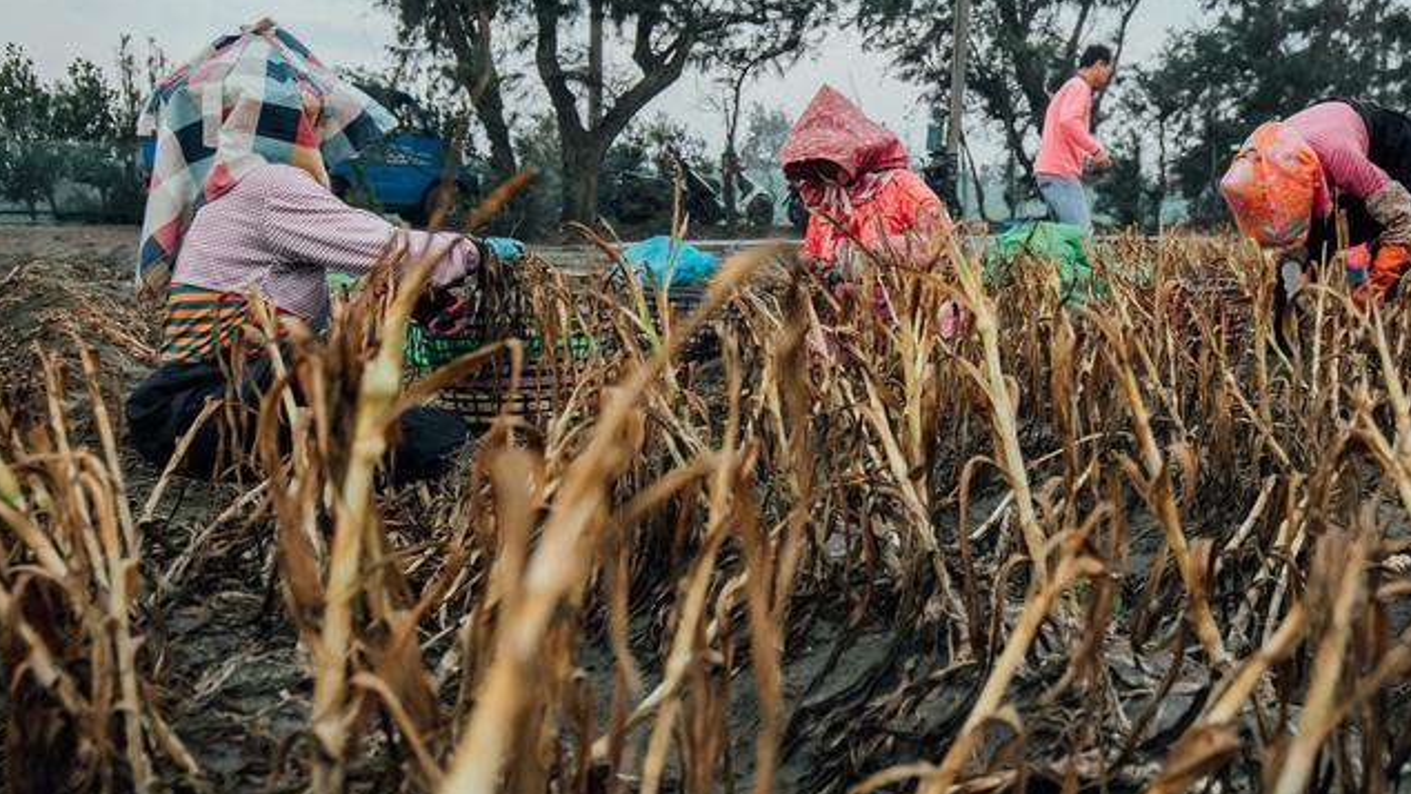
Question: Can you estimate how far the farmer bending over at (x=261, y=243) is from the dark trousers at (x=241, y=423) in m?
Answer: 0.46 m

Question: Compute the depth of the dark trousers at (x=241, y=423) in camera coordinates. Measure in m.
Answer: 3.15 m

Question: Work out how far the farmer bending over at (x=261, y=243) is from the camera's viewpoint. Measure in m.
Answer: 3.40 m

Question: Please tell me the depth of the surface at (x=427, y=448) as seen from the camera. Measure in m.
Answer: 3.33 m

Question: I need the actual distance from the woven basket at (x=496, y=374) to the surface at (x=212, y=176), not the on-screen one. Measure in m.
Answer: 0.77 m

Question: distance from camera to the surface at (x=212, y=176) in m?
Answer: 3.40 m

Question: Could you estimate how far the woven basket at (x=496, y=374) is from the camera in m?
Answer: 3.79 m

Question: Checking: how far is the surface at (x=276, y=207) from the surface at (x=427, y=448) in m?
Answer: 0.61 m

